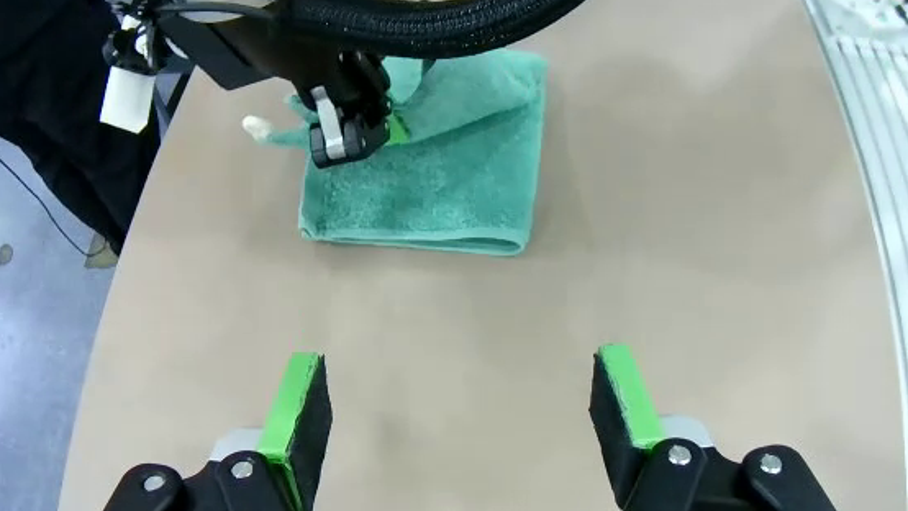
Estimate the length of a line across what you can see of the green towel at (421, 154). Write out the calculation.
Physical size ≈ 12.8 cm
Endpoints: (414, 246), (428, 70)
Size in the image = √((428 - 414)² + (246 - 70)²) = 177 px
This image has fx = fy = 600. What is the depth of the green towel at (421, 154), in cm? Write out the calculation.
Depth = focal length × physical size / size in the image = 600 × 12.8 / 177 = 43.4 cm
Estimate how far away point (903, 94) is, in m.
0.61
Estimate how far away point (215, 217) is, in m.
0.44
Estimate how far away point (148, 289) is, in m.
0.42
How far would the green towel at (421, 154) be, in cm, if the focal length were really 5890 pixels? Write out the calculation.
Depth = focal length × physical size / size in the image = 5890 × 12.8 / 177 = 425.9 cm
